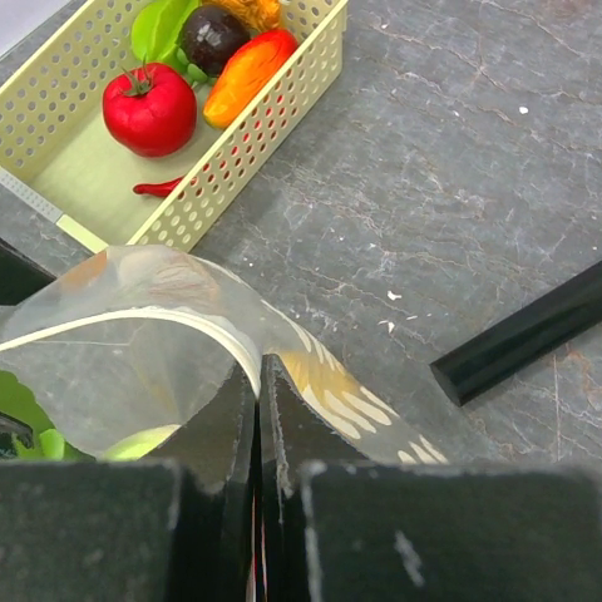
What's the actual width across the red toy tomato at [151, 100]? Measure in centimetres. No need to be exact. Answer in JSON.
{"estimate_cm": 8}
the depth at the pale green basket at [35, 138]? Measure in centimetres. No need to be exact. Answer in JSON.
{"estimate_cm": 51}
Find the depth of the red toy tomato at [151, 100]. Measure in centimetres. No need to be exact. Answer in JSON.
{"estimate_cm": 45}
